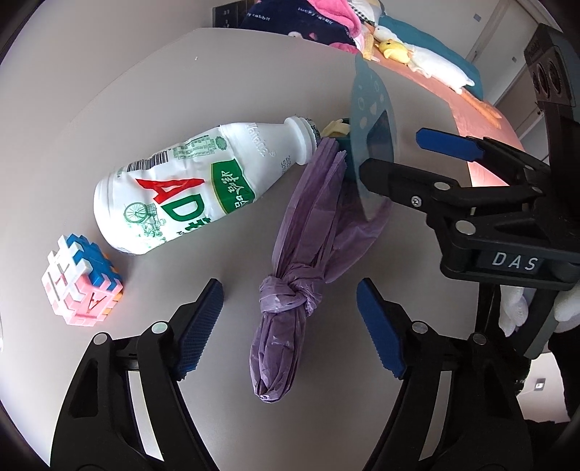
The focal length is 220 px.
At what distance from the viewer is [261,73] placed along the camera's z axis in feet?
0.655

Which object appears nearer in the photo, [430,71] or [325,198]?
[325,198]

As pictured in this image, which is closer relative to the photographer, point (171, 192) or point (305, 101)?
point (171, 192)

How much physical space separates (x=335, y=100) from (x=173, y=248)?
200mm

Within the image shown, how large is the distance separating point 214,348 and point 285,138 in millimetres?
124

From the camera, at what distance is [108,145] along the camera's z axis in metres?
0.139

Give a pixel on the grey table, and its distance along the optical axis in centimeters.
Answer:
[218,73], 19.3 centimeters

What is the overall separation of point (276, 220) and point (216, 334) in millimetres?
77

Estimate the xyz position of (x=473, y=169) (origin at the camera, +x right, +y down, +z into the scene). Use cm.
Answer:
(75.3, -25.7, 67.2)

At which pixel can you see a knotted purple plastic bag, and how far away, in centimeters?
(290, 275), 10.1 centimeters

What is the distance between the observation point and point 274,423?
10.2 cm

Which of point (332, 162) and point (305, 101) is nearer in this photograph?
point (332, 162)

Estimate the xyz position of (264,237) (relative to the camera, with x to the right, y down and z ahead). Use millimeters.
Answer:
(-16, 4, 135)

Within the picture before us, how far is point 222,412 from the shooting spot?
9.7 centimetres

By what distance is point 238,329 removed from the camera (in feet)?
0.374

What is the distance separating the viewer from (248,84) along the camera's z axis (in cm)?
18.8

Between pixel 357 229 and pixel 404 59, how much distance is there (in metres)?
1.414

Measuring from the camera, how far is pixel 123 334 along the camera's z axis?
95 mm

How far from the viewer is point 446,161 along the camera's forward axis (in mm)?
197
